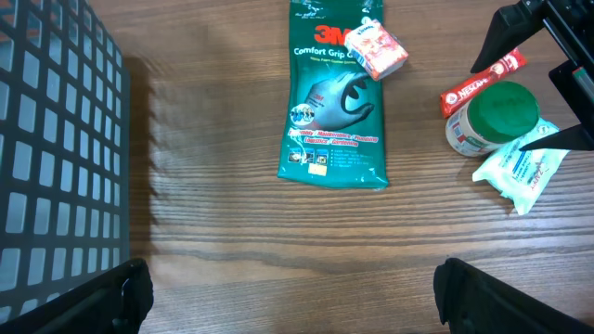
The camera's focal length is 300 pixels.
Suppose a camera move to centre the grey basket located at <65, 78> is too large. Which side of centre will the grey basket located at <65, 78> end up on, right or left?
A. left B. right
B

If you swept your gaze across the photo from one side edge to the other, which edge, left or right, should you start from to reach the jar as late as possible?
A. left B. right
A

